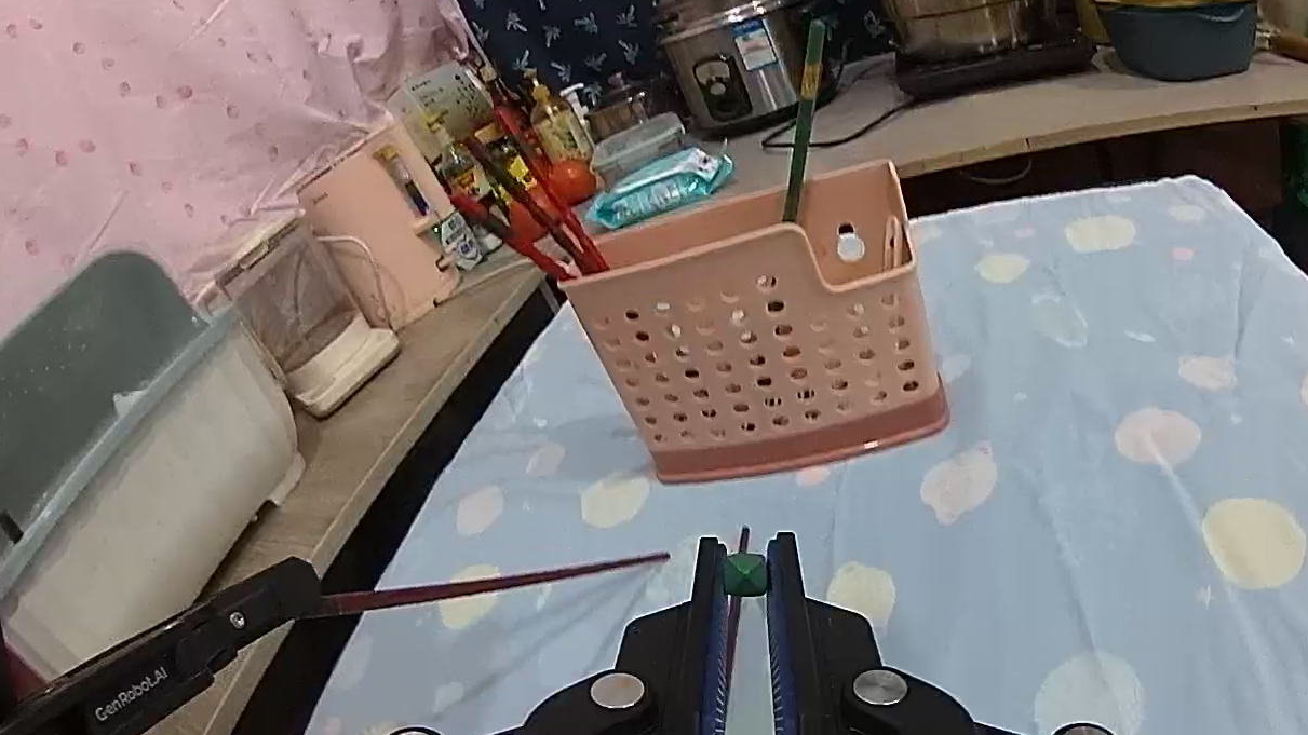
Query: the pink perforated utensil basket, width
Result: Around 7.0 inches
Query: From the camera, how far is the pink perforated utensil basket?
Result: Around 13.8 inches
